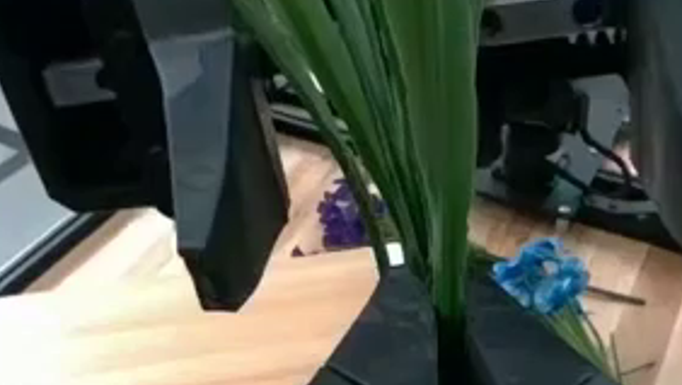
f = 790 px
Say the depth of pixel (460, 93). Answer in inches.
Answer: Maybe 3.7 in.
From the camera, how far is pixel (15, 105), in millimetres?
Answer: It's 168 mm away.
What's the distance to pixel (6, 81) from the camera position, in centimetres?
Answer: The camera is 16.6 cm from pixel (6, 81).
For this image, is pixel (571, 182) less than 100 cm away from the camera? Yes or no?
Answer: Yes.
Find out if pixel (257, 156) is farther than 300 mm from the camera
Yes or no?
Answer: No.
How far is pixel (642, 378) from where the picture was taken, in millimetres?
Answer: Depth: 618 mm.
